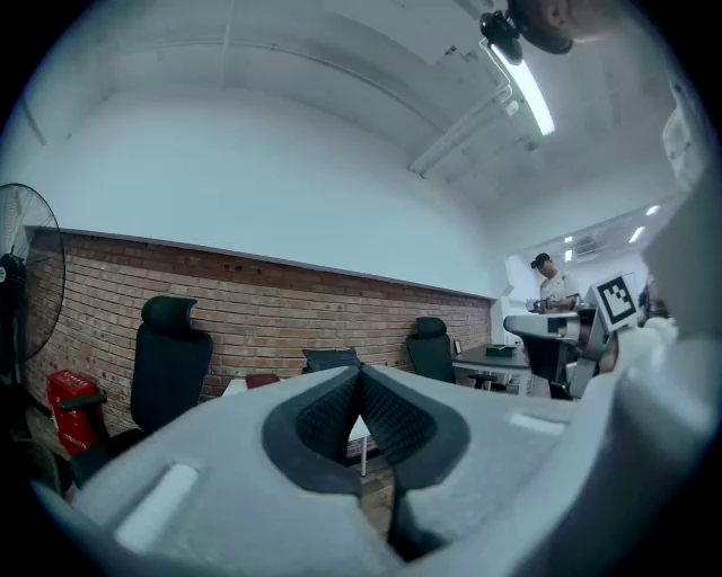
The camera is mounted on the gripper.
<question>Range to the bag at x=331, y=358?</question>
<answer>About 30.9 in</answer>
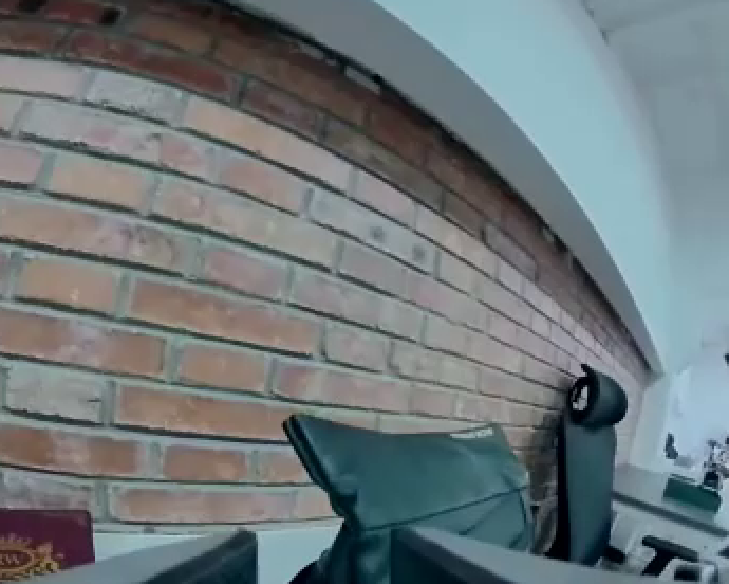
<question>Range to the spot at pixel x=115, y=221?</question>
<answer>About 11.4 in</answer>
